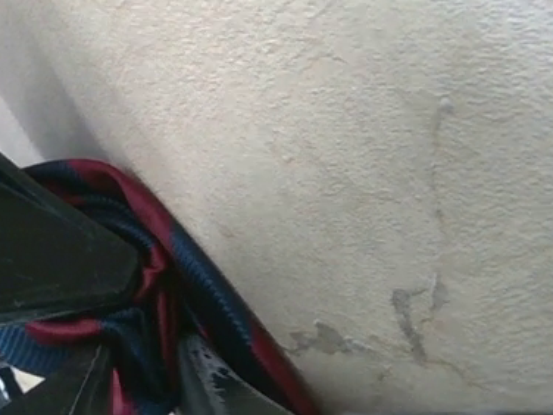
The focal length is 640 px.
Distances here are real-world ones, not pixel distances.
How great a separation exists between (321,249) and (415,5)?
4.5cm

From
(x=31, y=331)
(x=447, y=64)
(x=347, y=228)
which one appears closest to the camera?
(x=447, y=64)

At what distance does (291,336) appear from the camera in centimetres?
12.8

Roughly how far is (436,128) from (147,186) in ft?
0.25

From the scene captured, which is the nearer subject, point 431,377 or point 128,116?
point 431,377

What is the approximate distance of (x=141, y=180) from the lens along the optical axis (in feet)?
0.48

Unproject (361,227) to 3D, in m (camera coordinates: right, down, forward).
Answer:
(0.013, 0.003, 0.104)

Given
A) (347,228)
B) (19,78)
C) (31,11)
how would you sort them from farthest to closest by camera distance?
(19,78) > (31,11) > (347,228)

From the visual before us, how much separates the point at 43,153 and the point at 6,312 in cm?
7.4

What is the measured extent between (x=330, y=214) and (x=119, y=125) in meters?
0.06

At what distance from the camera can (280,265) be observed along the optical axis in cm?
12.2

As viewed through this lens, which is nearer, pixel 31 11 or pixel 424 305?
pixel 424 305

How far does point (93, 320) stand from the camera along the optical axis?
0.13 meters

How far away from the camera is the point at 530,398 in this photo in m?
0.10

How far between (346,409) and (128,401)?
48 mm

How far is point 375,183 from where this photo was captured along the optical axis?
0.10 m

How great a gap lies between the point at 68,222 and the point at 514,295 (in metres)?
0.09

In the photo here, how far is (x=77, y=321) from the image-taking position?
134 mm

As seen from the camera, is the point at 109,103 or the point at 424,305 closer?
the point at 424,305

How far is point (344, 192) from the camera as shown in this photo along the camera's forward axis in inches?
4.08

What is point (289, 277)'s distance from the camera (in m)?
0.12

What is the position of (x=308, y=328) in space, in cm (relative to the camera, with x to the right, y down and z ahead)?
(0.5, 2.3, 12.3)

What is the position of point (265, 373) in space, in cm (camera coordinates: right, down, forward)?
(-0.3, 3.3, 12.9)
